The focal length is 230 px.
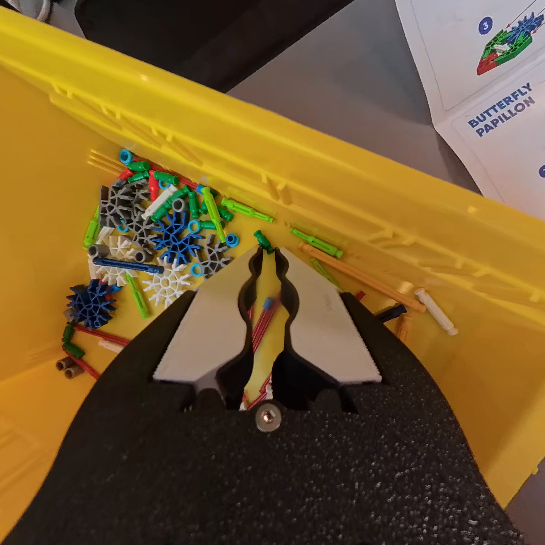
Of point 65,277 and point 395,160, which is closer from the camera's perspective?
point 395,160

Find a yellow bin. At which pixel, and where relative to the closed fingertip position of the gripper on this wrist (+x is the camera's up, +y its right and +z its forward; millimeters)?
(265,153), offset (20, -2, -87)

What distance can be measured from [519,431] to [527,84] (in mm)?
176

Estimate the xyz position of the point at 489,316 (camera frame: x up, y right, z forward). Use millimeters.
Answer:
(-24, 120, 126)

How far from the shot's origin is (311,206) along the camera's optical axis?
3.65 inches

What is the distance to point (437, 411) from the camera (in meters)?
0.06

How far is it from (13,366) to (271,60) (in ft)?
0.91

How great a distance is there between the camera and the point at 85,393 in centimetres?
18.1

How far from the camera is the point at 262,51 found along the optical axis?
0.15m

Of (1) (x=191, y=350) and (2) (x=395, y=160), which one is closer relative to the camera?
(1) (x=191, y=350)

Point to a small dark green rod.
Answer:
(262,239)

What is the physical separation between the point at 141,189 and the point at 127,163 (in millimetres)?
19

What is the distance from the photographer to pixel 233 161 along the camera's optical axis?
0.08 metres

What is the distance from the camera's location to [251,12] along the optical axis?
0.15 m

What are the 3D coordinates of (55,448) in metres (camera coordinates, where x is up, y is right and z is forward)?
(-0.110, -0.136, 0.143)

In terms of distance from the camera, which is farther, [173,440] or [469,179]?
[469,179]

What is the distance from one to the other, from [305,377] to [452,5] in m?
0.19

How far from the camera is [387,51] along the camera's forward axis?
0.14 meters

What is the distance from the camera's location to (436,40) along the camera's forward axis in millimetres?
122
